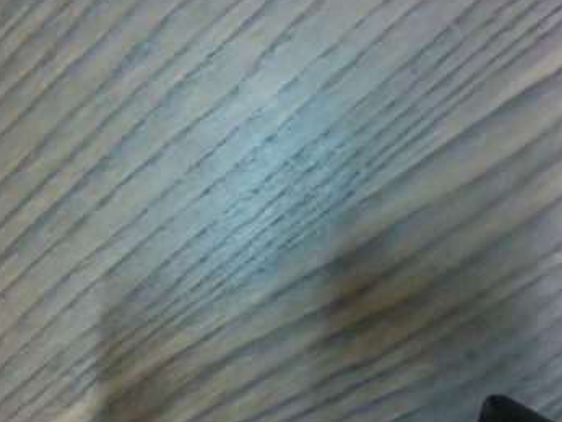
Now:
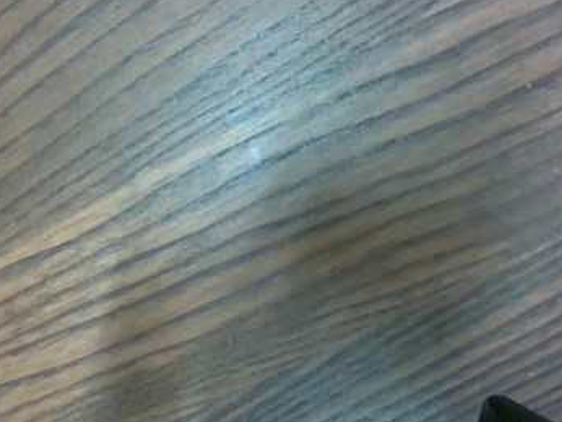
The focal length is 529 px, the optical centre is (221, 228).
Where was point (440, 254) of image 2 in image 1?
out of view
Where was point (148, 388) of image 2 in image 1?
out of view
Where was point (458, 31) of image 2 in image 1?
[379, 219]
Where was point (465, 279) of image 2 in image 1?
out of view
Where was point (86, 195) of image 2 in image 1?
[43, 414]
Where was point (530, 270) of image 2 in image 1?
out of view
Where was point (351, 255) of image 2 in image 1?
out of view
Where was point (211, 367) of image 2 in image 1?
out of view
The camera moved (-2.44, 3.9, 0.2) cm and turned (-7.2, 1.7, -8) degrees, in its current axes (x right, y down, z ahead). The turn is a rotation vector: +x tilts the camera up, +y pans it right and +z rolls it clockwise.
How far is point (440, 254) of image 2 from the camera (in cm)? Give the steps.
Same point in image 1: out of view, so can't triangulate
Depth by eye ≈ 14.8 cm
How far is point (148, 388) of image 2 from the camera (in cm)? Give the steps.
Same point in image 1: out of view, so can't triangulate
Depth by eye ≈ 16.6 cm
